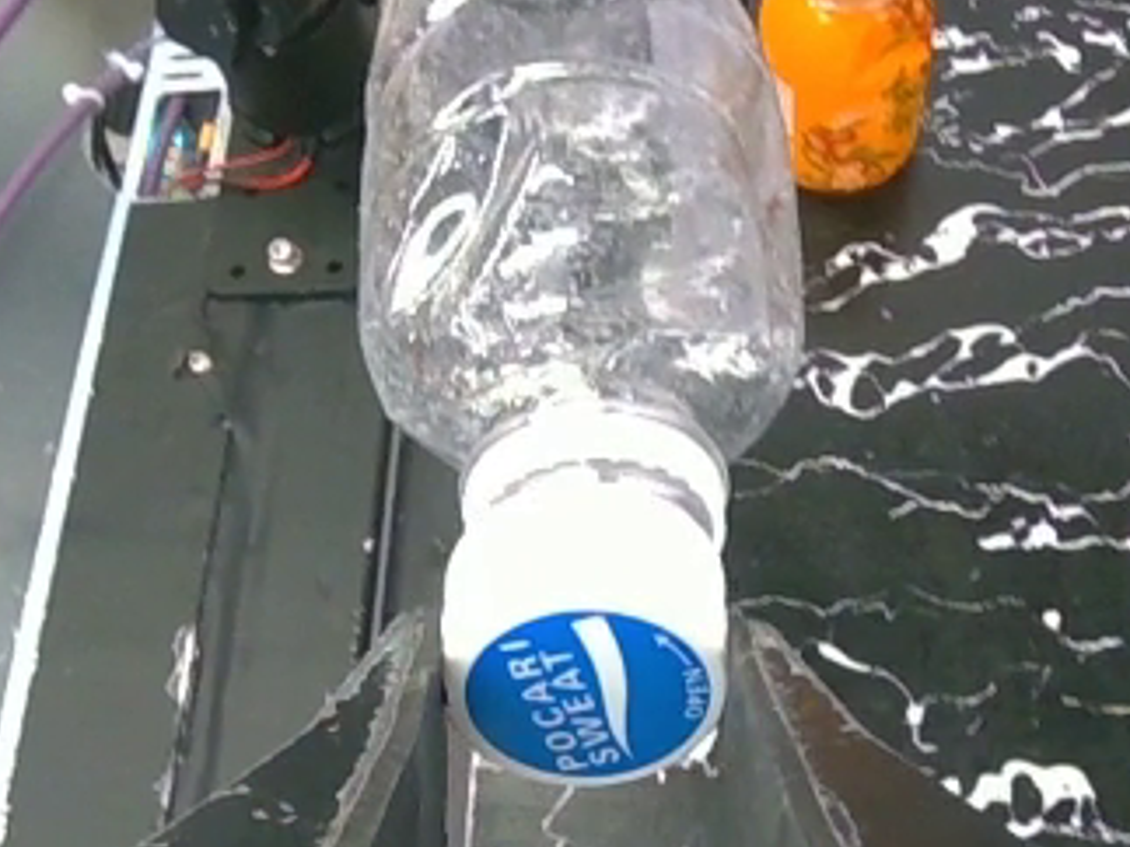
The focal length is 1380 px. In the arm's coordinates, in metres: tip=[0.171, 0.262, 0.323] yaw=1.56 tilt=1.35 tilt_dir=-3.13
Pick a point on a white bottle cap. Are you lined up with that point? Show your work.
White bottle cap: at (582, 610)
Going straight down, the gripper lands at: (592, 648)
Gap right in the image ≈ 0.001 m
Gap up in the image ≈ -0.003 m
Image right, in the arm's axes = (cos(yaw), sin(yaw)) = (cos(1.56), sin(1.56)) = (0.011, 1.000)
Image up, in the arm's axes = (-sin(yaw), cos(yaw)) = (-1.000, 0.011)
Move = gap right × image right + gap up × image up = 0.001 × (0.011, 1.000) + (-0.003) × (-1.000, 0.011) = (0.003, 0.001) m
Target = tip + move = (0.171, 0.262) + (0.003, 0.001) = (0.174, 0.263) m
Distance to move = √(0.003² + 0.001²) = 0.003 m
Lined up (within 0.02 m)? 0.003 < 0.02, so yes
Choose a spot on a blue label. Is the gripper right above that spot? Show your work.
Blue label: at (599, 698)
Going straight down, the gripper lands at: (592, 648)
Gap right in the image ≈ 0.002 m
Gap up in the image ≈ -0.009 m
Image right, in the arm's axes = (cos(yaw), sin(yaw)) = (cos(1.56), sin(1.56)) = (0.011, 1.000)
Image up, in the arm's axes = (-sin(yaw), cos(yaw)) = (-1.000, 0.011)
Move = gap right × image right + gap up × image up = 0.002 × (0.011, 1.000) + (-0.009) × (-1.000, 0.011) = (0.009, 0.002) m
Target = tip + move = (0.171, 0.262) + (0.009, 0.002) = (0.180, 0.264) m
Distance to move = √(0.009² + 0.002²) = 0.009 m
Lined up (within 0.02 m)? 0.009 < 0.02, so yes
